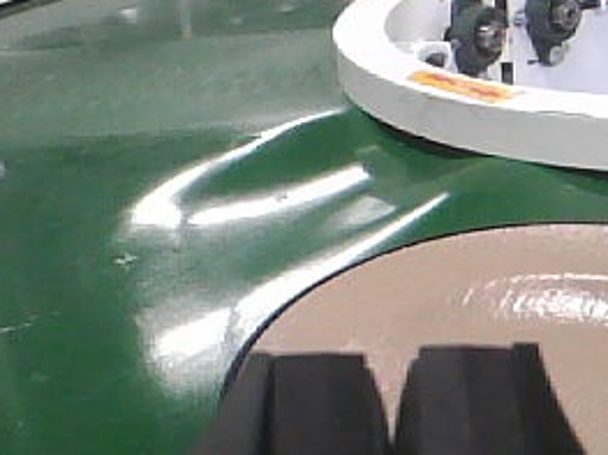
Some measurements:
By what amount is the point at (x=10, y=109) deeper than the point at (x=181, y=250) (millimetres)? Reply in plain English. The point at (x=10, y=109) sits 278 millimeters further back.
By what amount is the point at (x=317, y=114) deeper than the point at (x=149, y=453) (millimetres)? Reply in plain English. The point at (x=317, y=114) sits 346 millimeters further back.
By what amount is the point at (x=470, y=287) deeper than the point at (x=345, y=442) (millimetres)? Reply in plain English. The point at (x=470, y=287) sits 339 millimeters further back.
Please verify whether the lens is less than 700 millimeters from the point at (x=442, y=299). Yes
